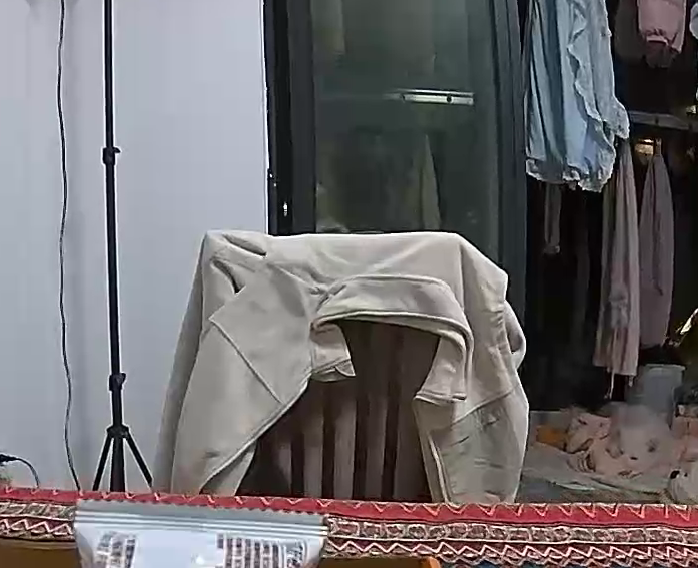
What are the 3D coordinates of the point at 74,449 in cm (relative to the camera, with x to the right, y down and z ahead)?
(-69.9, 41.6, 177.8)

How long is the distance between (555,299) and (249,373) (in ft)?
7.95

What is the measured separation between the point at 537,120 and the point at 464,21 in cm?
64.6

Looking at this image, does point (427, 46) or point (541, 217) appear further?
point (541, 217)

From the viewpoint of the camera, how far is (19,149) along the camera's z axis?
62.79 inches

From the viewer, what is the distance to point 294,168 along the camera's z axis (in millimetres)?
1975

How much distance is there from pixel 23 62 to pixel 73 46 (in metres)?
0.14

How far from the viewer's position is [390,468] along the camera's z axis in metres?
1.18

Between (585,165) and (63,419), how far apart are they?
1.87 m

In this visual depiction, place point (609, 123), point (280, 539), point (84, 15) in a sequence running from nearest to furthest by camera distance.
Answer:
point (280, 539) < point (84, 15) < point (609, 123)

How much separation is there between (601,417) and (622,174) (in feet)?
3.69

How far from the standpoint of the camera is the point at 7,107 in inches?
60.40

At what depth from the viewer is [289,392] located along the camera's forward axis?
1138 mm

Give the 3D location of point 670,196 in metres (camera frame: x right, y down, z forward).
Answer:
(1.438, -0.430, 3.091)

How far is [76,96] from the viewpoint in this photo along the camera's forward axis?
1724 millimetres

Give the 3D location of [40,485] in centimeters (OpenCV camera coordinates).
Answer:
(-72.3, 46.7, 160.1)

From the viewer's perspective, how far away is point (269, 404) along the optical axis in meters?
1.13

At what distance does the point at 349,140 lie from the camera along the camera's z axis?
6.712ft

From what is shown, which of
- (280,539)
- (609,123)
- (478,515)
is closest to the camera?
(280,539)

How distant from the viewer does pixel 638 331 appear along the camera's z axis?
10.012 feet

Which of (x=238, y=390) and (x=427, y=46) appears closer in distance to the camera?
(x=238, y=390)

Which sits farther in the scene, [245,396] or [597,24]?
[597,24]

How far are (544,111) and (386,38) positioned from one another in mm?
786
